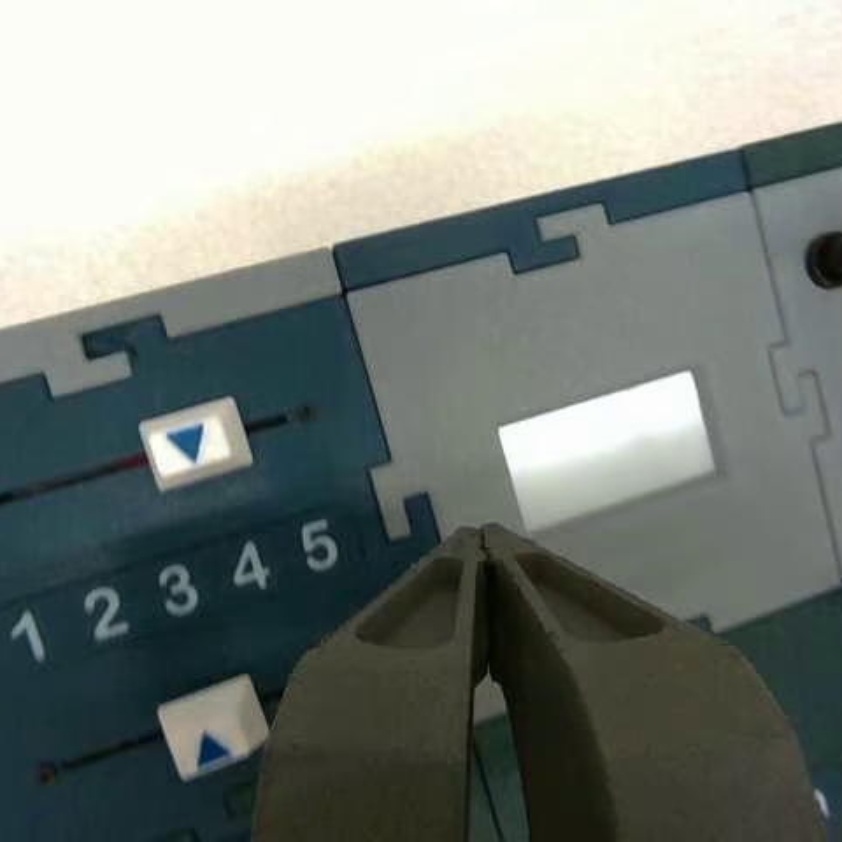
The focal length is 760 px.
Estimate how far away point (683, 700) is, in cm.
7.5
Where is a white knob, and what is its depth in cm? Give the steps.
Location: (211, 723)
Endpoints: (167, 746), (263, 710)
Span in the image = sqrt((263 - 167)^2 + (746 - 710)^2) = 103 px
True span: about 1.9 cm
Depth = focal length * true span / span in the image = 760 * 1.9 / 103 = 14.0 cm
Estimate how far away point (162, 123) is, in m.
0.233
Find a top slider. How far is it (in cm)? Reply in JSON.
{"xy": [197, 444], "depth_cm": 14.3}
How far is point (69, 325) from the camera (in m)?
0.151
